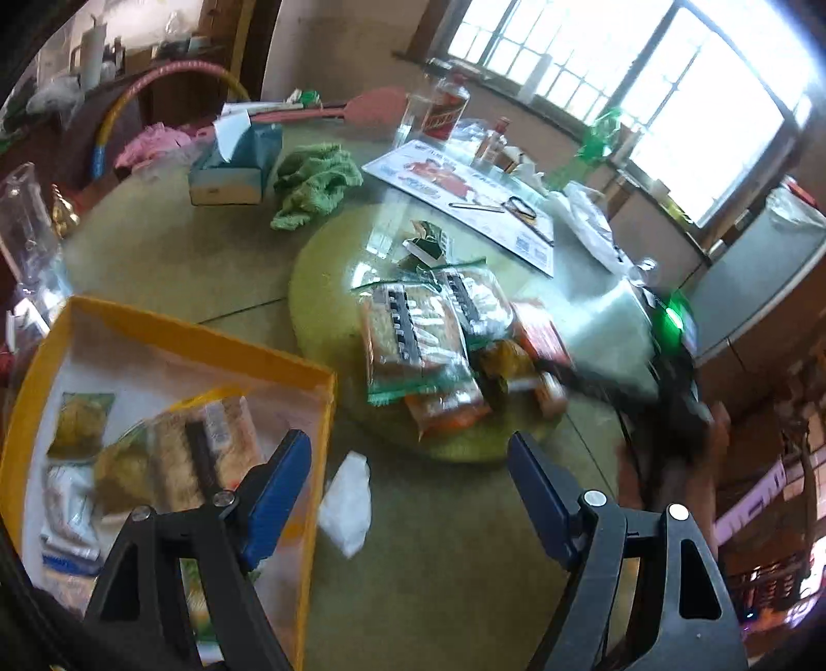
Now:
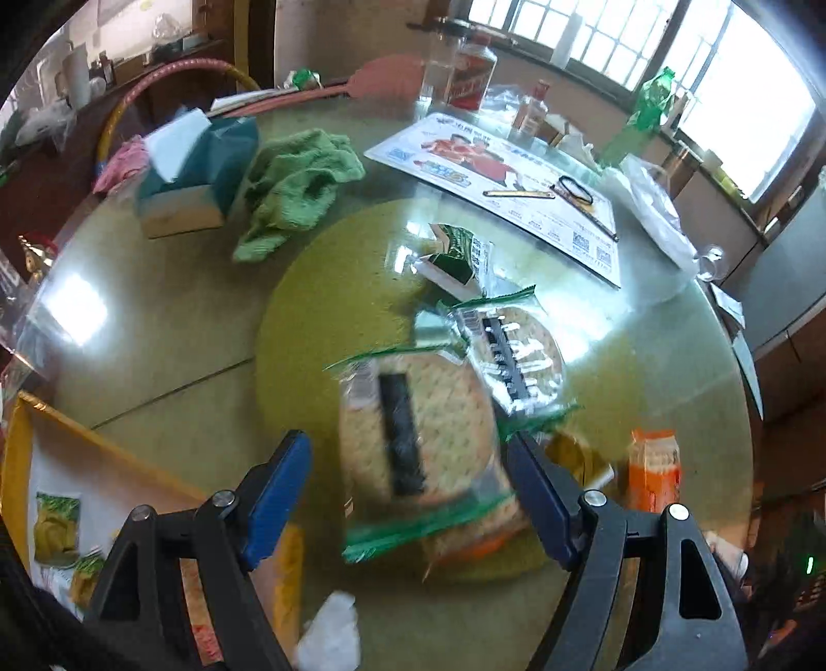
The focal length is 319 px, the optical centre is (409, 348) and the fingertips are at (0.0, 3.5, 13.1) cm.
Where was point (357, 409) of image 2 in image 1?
[376, 309]
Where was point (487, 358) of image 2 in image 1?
[452, 298]
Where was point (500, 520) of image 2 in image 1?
[469, 396]
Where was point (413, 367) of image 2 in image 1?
[409, 291]
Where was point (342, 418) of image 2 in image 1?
[365, 315]
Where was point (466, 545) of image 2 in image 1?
[447, 411]
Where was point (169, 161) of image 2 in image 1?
[226, 145]
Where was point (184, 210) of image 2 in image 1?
[231, 186]
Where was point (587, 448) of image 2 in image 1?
[522, 355]
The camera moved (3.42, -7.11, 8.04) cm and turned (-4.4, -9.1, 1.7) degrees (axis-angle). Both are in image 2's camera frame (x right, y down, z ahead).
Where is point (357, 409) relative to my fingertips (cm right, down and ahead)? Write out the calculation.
In image 1: (376, 309)
Lens distortion: small
Corrected for the turn = (376, 309) rotated by (4.4, 9.1, -1.7) degrees = (425, 284)
Shift in y = 284 - 409 = -125 px
Pixels from centre = 284 - 348 = -64 px
Depth = (focal length × move down - pixels from centre × move ahead) / shift = (319 × (-7.11) - (-64) × 8.04) / (-125) = (-2268.09 - (-514.56)) / (-125) = -1753.53 / (-125) = 14.0 cm
Right of the camera = (x - centre x) × depth / focal length = (357 - 409) × 14.0 / 319 = -2.3 cm
Down from the camera = (y - centre y) × depth / focal length = (409 - 348) × 14.0 / 319 = 2.7 cm
Offset = (right, down, depth) - fingertips = (-2.3, 2.7, 14.0) - (0.0, 3.5, 13.1) = (-2.3, -0.8, 0.9) cm
Between the fingers? maybe
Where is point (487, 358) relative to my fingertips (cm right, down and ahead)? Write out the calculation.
In image 1: (452, 298)
Lens distortion: small
Corrected for the turn = (452, 298) rotated by (4.4, 9.1, -1.7) degrees = (504, 268)
Shift in y = 268 - 358 = -90 px
Pixels from centre = 268 - 348 = -80 px
Depth = (focal length × move down - pixels from centre × move ahead) / shift = (319 × (-7.11) - (-80) × 8.04) / (-90) = (-2268.09 - (-643.2)) / (-90) = -1624.89 / (-90) = 18.1 cm
Right of the camera ≈ 4.6 cm
Down from the camera ≈ 0.6 cm
Offset = (right, down, depth) - fingertips = (4.6, 0.6, 18.1) - (0.0, 3.5, 13.1) = (4.6, -2.9, 5.0) cm
Between the fingers? no
